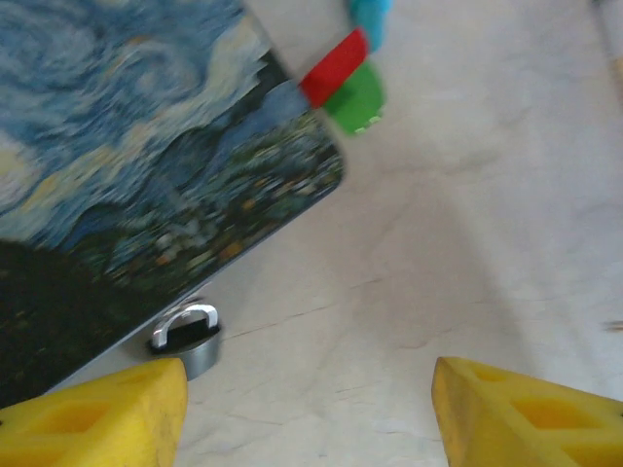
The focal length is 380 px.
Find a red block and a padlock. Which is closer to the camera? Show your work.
Red block: pixel (327, 77), depth ≈ 23.2 cm
Padlock: pixel (193, 342), depth ≈ 16.0 cm
Comparison: 16.0 < 23.2
Answer: padlock
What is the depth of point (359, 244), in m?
0.251
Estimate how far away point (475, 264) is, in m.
0.301
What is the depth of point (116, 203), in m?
0.116
